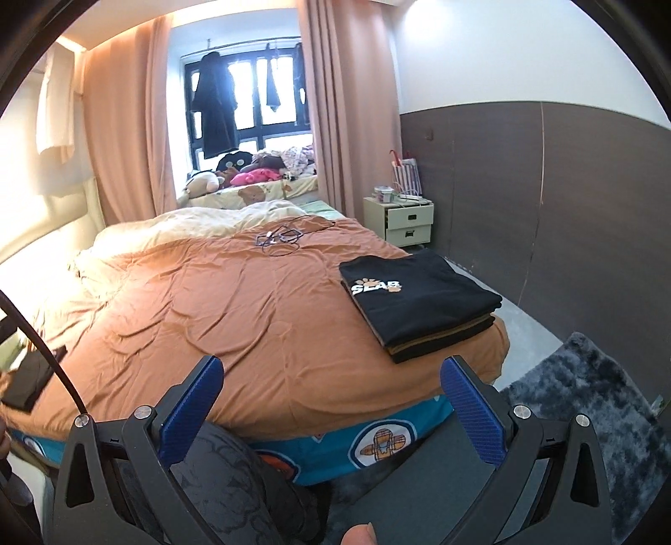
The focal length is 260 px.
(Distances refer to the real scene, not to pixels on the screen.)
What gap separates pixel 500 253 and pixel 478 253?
0.561ft

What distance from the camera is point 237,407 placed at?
1.027ft

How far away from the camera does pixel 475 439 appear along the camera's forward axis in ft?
0.234

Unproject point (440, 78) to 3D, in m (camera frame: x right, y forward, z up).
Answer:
(0.740, 1.238, 1.354)

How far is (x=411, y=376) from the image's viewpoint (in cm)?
36.1

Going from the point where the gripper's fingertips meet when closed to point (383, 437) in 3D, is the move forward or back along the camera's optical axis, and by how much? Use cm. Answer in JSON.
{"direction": "forward", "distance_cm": 27.0}

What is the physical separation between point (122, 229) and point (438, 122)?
201.9 centimetres

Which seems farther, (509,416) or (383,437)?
(383,437)

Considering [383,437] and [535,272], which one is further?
[535,272]

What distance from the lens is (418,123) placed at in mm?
1574

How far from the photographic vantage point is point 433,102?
138.4cm

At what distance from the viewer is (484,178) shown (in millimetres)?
1270

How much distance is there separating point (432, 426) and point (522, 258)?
1.239 metres

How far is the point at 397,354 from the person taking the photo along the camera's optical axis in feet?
1.177

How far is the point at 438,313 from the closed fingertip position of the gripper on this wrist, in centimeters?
29.9

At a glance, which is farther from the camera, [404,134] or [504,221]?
[404,134]

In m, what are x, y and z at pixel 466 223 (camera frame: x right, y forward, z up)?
(0.887, 1.501, 0.366)

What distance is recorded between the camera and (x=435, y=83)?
1293 mm

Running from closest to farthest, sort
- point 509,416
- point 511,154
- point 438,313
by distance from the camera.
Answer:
point 509,416
point 438,313
point 511,154

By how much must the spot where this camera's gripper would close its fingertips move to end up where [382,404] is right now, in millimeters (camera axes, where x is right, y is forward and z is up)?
(77, 226, -152)

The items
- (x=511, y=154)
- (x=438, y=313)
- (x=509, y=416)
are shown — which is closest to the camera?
(x=509, y=416)

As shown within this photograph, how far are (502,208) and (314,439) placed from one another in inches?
58.42

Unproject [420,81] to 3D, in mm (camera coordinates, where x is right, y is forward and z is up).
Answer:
(652, 1398, 1437)

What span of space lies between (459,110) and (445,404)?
164.8 centimetres

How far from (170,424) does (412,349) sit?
0.352m

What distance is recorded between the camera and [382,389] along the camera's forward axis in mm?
350

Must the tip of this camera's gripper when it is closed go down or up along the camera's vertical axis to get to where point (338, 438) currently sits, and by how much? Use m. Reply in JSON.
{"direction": "down", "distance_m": 0.226}
